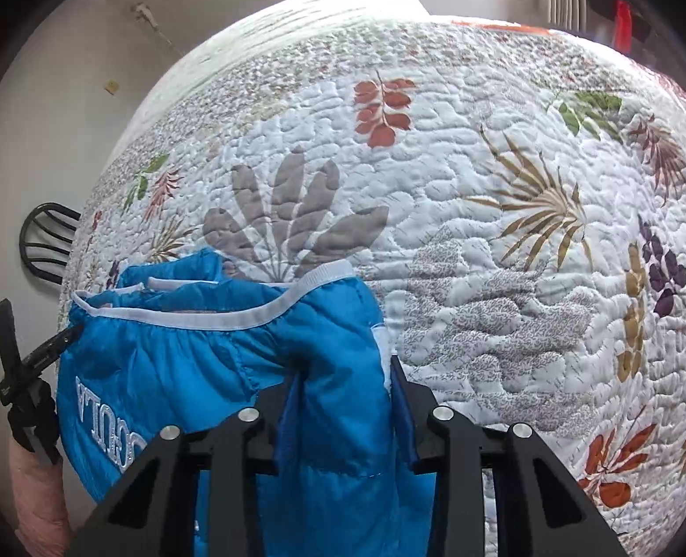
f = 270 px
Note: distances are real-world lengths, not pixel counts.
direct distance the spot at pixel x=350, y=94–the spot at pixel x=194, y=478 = 28.0 centimeters
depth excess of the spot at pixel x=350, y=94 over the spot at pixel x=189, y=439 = 14.4 centimeters
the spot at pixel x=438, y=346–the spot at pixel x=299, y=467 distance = 8.8 centimeters
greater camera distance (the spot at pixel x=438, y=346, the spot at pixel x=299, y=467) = the spot at pixel x=438, y=346
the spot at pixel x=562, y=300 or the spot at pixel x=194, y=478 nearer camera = the spot at pixel x=194, y=478
